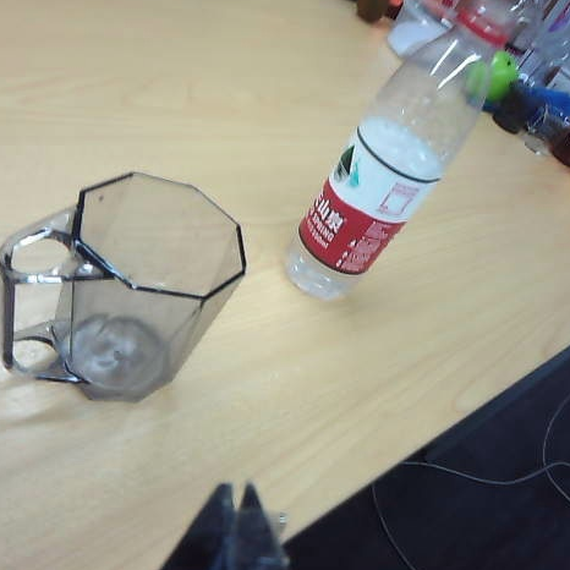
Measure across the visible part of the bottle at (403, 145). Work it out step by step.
Actual span ≈ 6.3 cm
Edge pixels: (362, 119), (443, 170)
Span in pixels = √((443 - 362)² + (170 - 119)²) = 96 px
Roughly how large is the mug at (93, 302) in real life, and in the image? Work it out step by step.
Actual span ≈ 12.5 cm
Edge pixels: (40, 378), (177, 183)
Span in pixels = √((177 - 40)² + (378 - 183)²) = 238 px
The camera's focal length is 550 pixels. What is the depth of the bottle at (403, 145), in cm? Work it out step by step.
Depth = focal length × actual span / span in pixels = 550 × 6.3 / 96 = 36.1 cm
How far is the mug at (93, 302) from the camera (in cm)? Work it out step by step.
Depth = focal length × actual span / span in pixels = 550 × 12.5 / 238 = 28.9 cm
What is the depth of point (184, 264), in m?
0.296
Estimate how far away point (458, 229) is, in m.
0.630
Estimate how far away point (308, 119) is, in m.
0.656
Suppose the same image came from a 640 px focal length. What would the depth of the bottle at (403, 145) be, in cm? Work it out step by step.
Depth = focal length × actual span / span in pixels = 640 × 6.3 / 96 = 42.0 cm
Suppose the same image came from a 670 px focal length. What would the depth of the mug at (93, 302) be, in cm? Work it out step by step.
Depth = focal length × actual span / span in pixels = 670 × 12.5 / 238 = 35.2 cm
